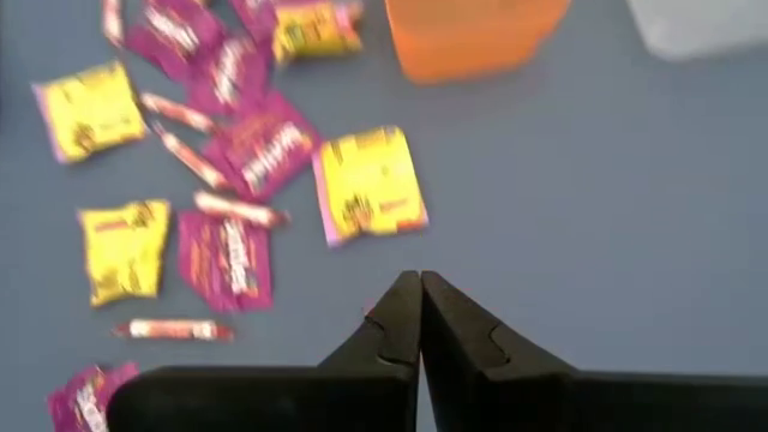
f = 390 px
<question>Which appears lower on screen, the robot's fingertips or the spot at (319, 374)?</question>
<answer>the spot at (319, 374)</answer>
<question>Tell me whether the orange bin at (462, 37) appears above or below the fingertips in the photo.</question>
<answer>above</answer>
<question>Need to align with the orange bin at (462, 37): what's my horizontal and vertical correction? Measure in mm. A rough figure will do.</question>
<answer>41 millimetres right and 78 millimetres up</answer>
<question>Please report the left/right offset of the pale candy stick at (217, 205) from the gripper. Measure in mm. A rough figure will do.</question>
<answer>142 millimetres left</answer>
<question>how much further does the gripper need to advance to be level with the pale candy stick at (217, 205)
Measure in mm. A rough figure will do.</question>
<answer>about 189 millimetres</answer>
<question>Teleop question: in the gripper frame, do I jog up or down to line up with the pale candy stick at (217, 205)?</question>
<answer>down</answer>
